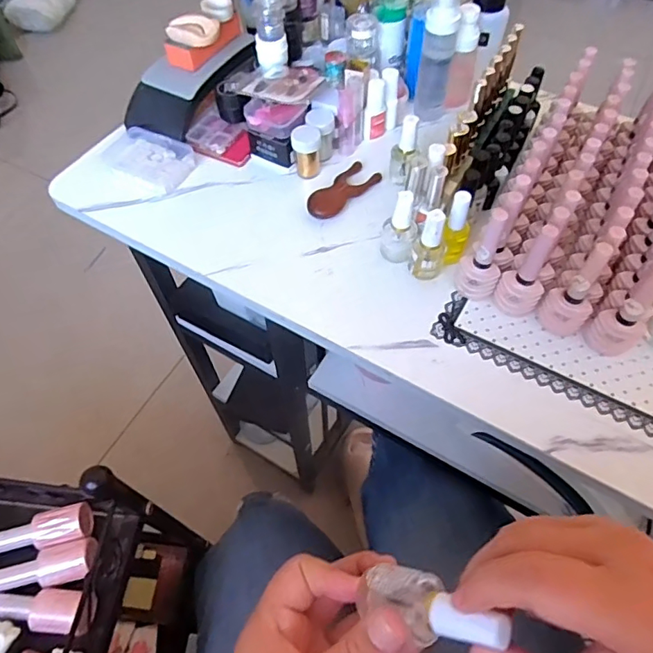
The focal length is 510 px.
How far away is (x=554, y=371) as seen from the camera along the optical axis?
0.43 meters

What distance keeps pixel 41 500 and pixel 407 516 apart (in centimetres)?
36.3

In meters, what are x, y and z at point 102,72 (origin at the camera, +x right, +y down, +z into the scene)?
(-0.949, -1.078, 2.156)

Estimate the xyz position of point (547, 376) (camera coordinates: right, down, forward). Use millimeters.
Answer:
(185, 41, 425)

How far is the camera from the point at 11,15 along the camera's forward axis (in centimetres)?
194.2

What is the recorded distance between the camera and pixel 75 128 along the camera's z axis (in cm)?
206.6

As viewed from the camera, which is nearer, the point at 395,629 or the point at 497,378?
the point at 395,629

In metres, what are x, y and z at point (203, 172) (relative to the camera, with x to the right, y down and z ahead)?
(-0.135, -0.169, 0.558)

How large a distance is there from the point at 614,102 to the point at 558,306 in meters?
0.20

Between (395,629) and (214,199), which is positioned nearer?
(395,629)

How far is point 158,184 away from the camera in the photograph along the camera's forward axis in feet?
1.79

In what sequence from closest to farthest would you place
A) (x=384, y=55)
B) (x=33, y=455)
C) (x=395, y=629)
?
(x=395, y=629)
(x=384, y=55)
(x=33, y=455)

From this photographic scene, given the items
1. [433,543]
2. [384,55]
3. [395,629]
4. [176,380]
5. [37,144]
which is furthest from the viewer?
[37,144]

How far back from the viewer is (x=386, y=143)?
0.57 m

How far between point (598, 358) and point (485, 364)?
3.80 inches

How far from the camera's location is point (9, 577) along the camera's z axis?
16.91 inches

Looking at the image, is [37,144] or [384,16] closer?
[384,16]

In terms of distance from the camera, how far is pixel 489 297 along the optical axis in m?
0.46

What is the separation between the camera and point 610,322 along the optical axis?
407 millimetres

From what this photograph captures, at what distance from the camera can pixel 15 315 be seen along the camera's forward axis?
137.2cm

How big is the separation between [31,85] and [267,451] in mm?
1810

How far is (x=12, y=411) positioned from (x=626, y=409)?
132.8 centimetres

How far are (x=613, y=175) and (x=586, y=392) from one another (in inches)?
8.84
